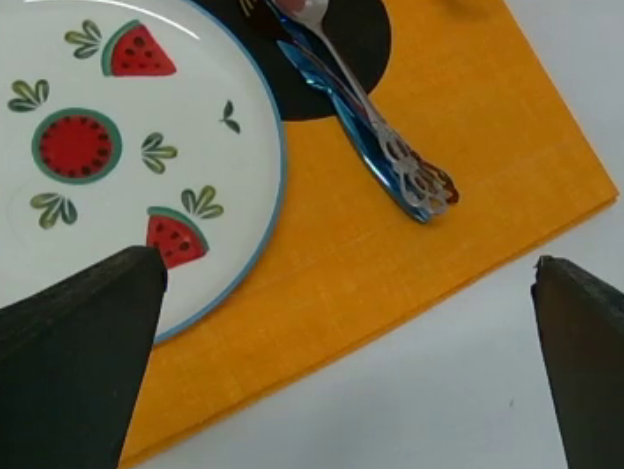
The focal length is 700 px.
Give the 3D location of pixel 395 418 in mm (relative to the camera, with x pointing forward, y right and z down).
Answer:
(363, 44, 95)

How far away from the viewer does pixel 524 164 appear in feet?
1.365

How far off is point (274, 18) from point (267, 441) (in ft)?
0.754

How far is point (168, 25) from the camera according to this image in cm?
37.5

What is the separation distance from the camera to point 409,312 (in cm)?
37.3

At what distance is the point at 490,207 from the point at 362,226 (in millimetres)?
82

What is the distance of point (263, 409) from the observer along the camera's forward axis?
13.75 inches

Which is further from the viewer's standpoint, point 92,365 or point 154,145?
point 154,145

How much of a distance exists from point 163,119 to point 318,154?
8.5 centimetres

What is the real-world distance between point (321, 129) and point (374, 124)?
0.030 metres

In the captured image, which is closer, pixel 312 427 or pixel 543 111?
pixel 312 427

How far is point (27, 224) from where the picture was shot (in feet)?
1.104

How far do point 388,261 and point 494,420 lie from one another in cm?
10.3

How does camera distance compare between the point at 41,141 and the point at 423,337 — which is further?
the point at 423,337

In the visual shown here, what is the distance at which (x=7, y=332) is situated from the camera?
0.103 meters

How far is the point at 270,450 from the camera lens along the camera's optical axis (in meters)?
0.345

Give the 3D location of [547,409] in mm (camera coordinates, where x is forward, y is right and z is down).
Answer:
(384, 132, 98)

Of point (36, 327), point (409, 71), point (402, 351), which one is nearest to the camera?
point (36, 327)

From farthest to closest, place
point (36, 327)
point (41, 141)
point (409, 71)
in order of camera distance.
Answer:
point (409, 71) → point (41, 141) → point (36, 327)

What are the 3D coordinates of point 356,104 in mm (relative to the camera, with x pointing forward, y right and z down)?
(388, 26, -73)

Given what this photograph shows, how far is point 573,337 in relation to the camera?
11.9 cm

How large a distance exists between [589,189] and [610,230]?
31mm

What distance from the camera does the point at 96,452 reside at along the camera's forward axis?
12.6 centimetres
